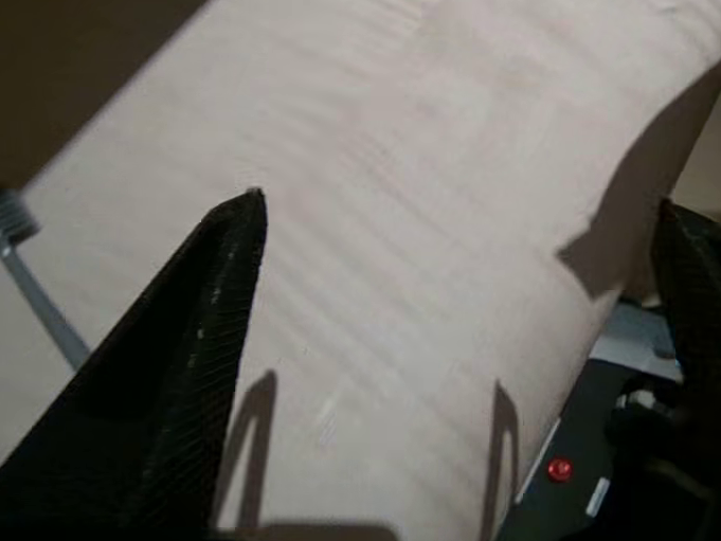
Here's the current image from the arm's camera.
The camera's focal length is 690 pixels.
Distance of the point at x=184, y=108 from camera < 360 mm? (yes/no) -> Yes.
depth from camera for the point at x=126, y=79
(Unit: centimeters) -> ~27.4 cm.
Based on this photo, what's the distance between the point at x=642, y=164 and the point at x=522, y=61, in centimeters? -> ~6.7 cm.
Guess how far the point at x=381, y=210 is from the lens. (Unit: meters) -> ~0.262 m.
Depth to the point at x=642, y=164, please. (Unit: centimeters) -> ~27.8 cm.
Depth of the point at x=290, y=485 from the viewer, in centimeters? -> ~22.8 cm.
